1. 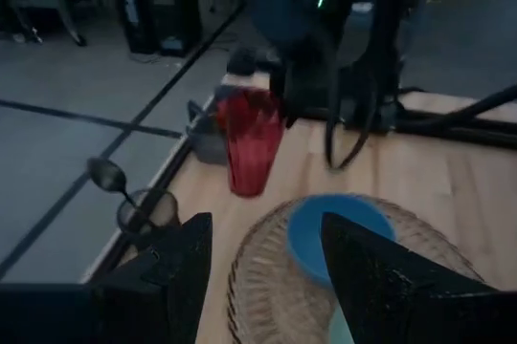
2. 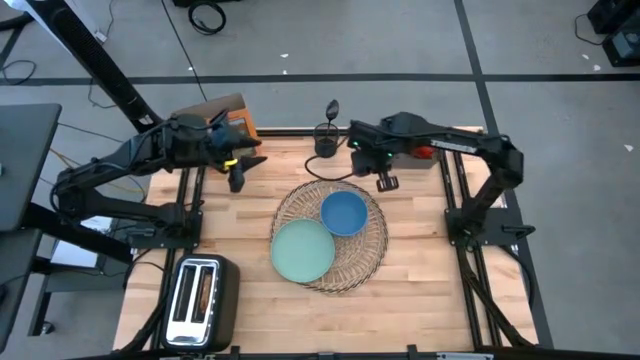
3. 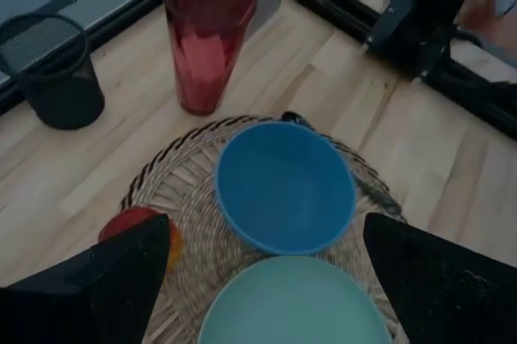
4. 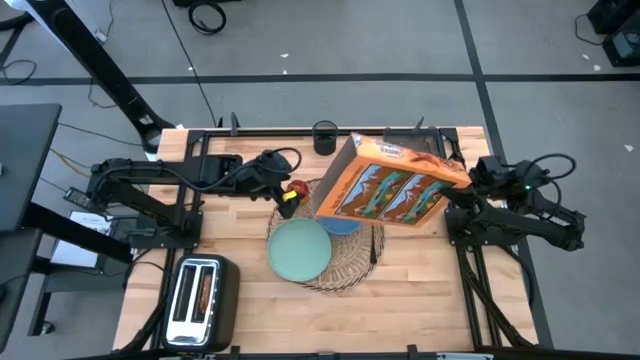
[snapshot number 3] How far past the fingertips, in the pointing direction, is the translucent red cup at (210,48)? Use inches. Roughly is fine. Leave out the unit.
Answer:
10
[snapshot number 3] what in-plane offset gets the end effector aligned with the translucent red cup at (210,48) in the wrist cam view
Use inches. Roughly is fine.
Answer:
left by 2, up by 3
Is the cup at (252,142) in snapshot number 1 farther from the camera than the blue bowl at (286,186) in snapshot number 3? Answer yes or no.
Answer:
yes
